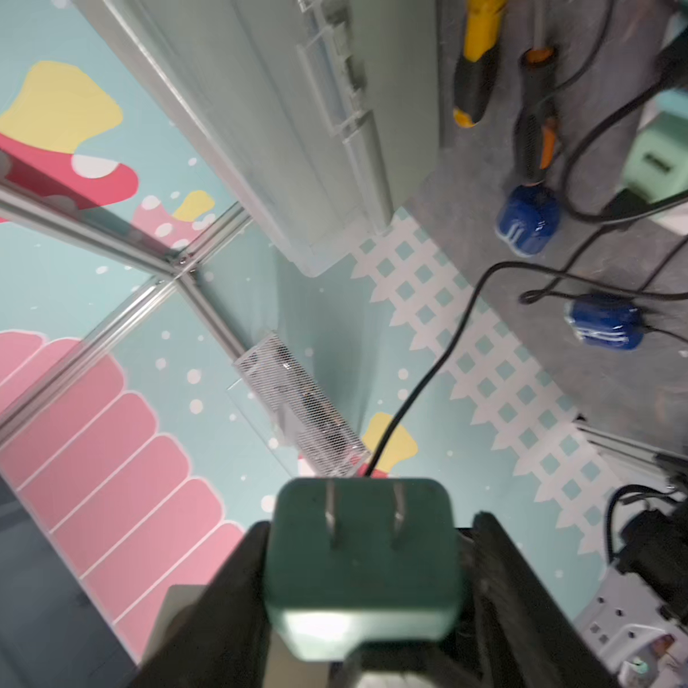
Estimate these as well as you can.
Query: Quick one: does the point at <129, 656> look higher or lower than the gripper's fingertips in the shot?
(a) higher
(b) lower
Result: b
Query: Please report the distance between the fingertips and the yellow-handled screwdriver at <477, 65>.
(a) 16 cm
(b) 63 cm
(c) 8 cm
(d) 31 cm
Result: d
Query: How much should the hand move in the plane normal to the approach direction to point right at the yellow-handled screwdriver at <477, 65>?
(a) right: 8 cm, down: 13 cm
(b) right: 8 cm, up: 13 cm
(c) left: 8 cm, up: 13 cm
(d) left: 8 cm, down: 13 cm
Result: b
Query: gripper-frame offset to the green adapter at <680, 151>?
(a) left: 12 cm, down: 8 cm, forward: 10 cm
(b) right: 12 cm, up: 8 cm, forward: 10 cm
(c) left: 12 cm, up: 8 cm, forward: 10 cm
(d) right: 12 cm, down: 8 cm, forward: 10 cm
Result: b
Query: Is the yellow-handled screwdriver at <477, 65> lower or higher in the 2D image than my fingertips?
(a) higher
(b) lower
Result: a
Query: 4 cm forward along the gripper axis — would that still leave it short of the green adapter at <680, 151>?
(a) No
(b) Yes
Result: b
